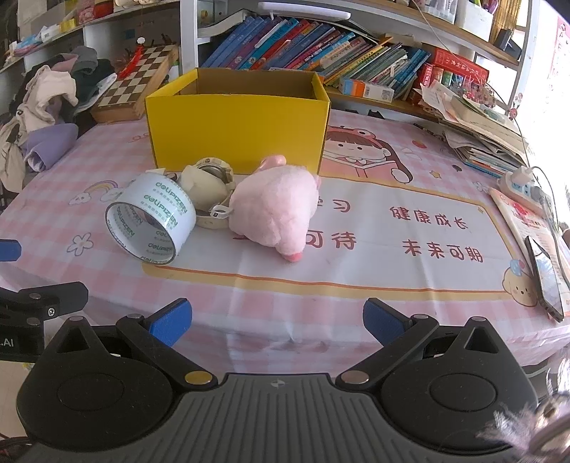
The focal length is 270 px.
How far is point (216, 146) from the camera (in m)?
0.336
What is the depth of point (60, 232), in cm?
26.6
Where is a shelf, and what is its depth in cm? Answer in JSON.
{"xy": [399, 107], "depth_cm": 59.9}
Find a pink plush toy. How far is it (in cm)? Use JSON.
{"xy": [276, 210], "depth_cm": 22.4}
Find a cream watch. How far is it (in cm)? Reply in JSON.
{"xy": [208, 187], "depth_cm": 28.2}
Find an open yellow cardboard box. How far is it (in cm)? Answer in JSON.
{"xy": [237, 132], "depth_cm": 31.8}
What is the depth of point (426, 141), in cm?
54.3
